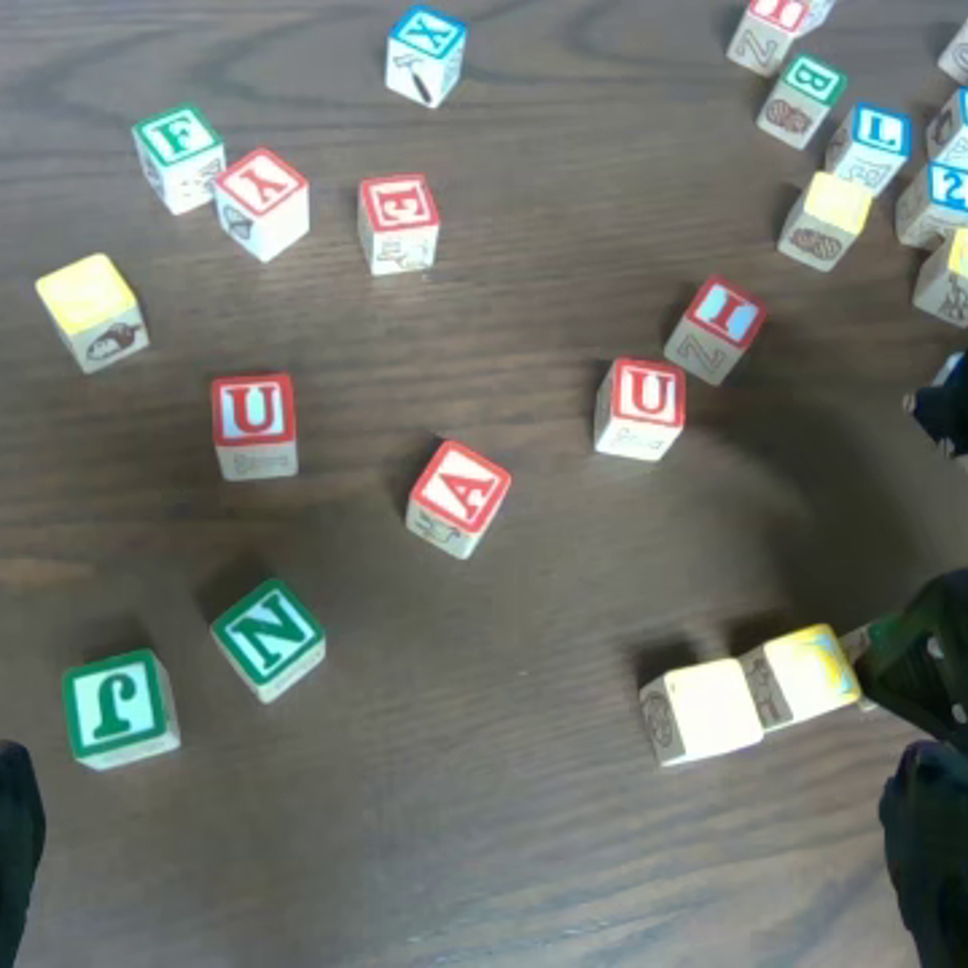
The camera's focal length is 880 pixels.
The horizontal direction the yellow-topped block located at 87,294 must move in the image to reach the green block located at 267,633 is right.
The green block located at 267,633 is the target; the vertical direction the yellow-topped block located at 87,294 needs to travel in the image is down.
